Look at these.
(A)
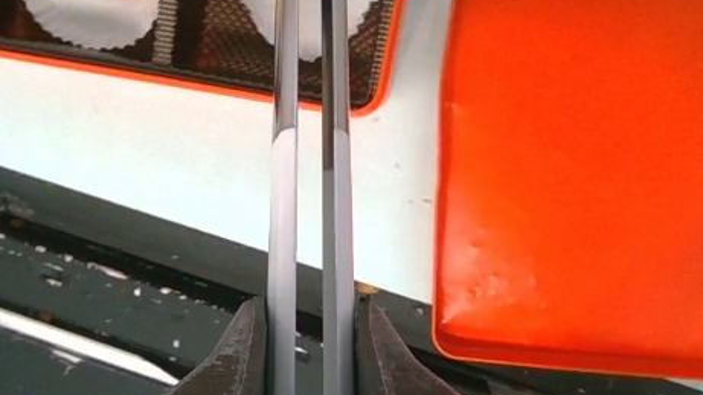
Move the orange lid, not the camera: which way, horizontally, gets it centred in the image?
Left.
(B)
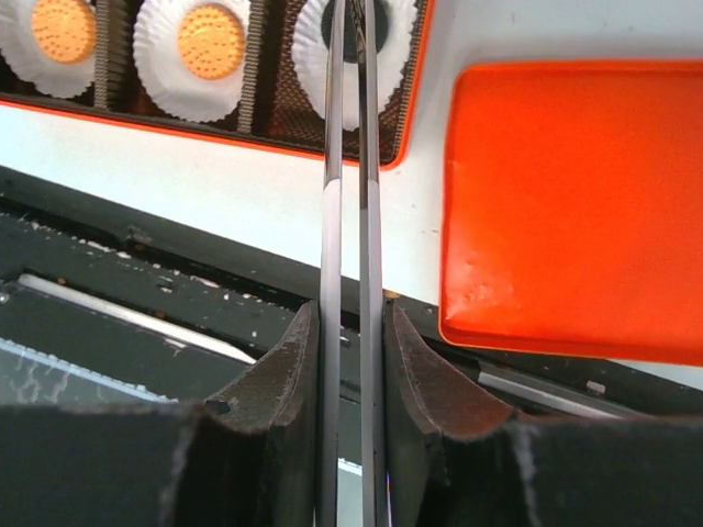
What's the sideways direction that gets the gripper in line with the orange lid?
Right.
